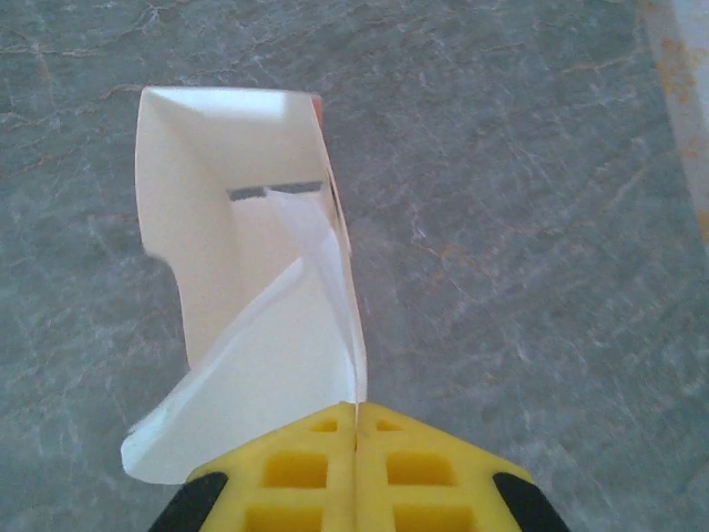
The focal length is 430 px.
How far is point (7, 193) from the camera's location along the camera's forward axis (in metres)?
0.232

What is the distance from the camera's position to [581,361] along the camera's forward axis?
0.945 ft

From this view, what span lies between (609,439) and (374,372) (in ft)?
0.548

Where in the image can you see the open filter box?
[211, 188]

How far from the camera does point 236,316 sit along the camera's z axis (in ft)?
0.801

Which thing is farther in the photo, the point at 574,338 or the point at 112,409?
the point at 574,338

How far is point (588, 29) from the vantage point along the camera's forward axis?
33.0 cm

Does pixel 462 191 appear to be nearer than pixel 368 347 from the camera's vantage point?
No

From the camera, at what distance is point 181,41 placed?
0.865 ft

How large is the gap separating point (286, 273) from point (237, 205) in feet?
0.160

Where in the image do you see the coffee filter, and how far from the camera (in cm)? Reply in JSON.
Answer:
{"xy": [276, 366], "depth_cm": 24.3}

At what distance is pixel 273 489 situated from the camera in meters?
0.059

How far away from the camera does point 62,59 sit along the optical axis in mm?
247

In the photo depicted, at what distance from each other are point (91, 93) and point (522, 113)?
27.7 cm

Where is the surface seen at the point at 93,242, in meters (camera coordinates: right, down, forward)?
(-0.147, -0.011, 0.238)

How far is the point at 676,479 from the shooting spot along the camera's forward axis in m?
0.290

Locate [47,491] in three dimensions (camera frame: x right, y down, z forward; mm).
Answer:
(-157, 115, 216)

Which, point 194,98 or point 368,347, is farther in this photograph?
point 368,347
